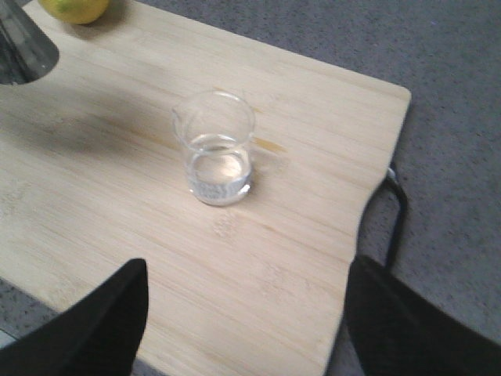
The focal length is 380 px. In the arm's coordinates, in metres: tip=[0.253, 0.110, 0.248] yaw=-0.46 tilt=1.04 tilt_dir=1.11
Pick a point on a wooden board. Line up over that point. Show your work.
Wooden board: pixel (247, 276)
Spot straight below the gripper: (258, 370)
Error right in the image ≈ -0.005 m
Error up in the image ≈ 0.051 m
Image right, in the arm's axes = (cos(yaw), sin(yaw)) = (cos(-0.46), sin(-0.46)) = (0.896, -0.444)
Image up, in the arm's axes = (-sin(yaw), cos(yaw)) = (0.444, 0.896)
Move = error right × image right + error up × image up = -0.005 × (0.896, -0.444) + 0.051 × (0.444, 0.896) = (0.018, 0.048) m
New position = tip + move = (0.253, 0.110) + (0.018, 0.048) = (0.271, 0.158) m
Length of the move = √(0.018² + 0.048²) = 0.051 m
Lined up already (within 0.02 m)? 0.051 ≥ 0.02, so no
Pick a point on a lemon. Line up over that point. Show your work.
Lemon: pixel (79, 12)
Spot straight below the gripper: (258, 370)
Error right in the image ≈ -0.151 m
Error up in the image ≈ 0.286 m
Image right, in the arm's axes = (cos(yaw), sin(yaw)) = (cos(-0.46), sin(-0.46)) = (0.896, -0.444)
Image up, in the arm's axes = (-sin(yaw), cos(yaw)) = (0.444, 0.896)
Move = error right × image right + error up × image up = -0.151 × (0.896, -0.444) + 0.286 × (0.444, 0.896) = (-0.008, 0.323) m
New position = tip + move = (0.253, 0.110) + (-0.008, 0.323) = (0.245, 0.433) m
Length of the move = √((-0.008)² + 0.323²) = 0.323 m
Lined up already (within 0.02 m)? 0.323 ≥ 0.02, so no
